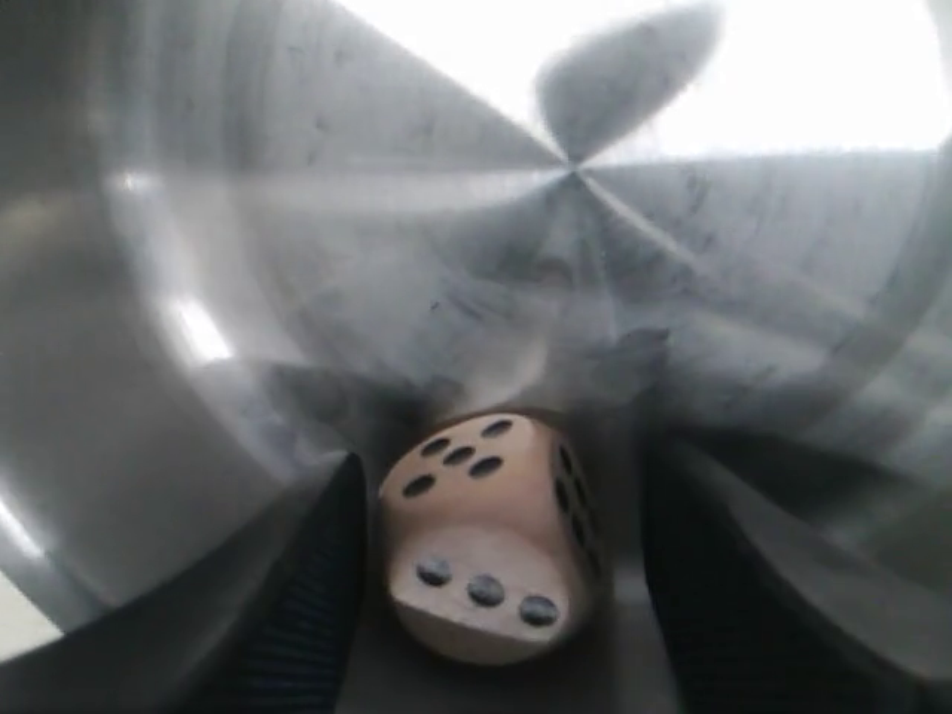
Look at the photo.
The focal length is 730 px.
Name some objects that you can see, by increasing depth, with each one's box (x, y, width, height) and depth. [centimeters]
1. wooden die: [381, 414, 223, 251], 10.2 cm
2. metal bowl: [0, 0, 952, 656], 12.4 cm

